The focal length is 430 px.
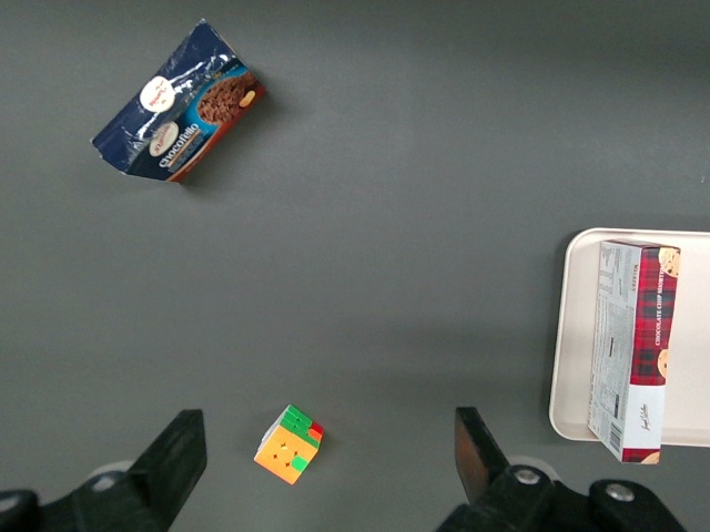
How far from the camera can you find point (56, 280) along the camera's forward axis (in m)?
0.535

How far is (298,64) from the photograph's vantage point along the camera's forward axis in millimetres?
496

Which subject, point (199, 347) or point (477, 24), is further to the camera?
point (199, 347)

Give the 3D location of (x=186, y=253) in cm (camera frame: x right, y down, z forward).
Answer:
(-21.0, -2.3, 52.7)

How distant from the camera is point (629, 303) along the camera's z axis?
0.459 meters

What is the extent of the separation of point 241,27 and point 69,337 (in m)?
0.437

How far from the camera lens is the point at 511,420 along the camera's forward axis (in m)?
0.548

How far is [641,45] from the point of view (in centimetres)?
48.4

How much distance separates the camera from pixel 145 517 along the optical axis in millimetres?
86

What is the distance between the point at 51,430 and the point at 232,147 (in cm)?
44.0

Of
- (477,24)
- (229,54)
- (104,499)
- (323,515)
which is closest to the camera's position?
(104,499)

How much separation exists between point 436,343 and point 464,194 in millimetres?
185

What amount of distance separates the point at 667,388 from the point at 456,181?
374mm

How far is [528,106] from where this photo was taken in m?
0.496

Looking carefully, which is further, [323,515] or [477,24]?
[323,515]

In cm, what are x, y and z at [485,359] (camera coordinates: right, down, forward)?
(15.9, 11.0, 53.8)

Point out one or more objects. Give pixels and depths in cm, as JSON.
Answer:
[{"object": "coloured cube", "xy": [288, 444], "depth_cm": 50.0}, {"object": "dark blue cookie package", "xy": [175, 116], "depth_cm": 40.3}, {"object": "pale pink tray", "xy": [572, 333], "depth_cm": 53.1}, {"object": "red cookie box", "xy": [634, 349], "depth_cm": 44.6}]

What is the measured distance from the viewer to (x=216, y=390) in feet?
1.802
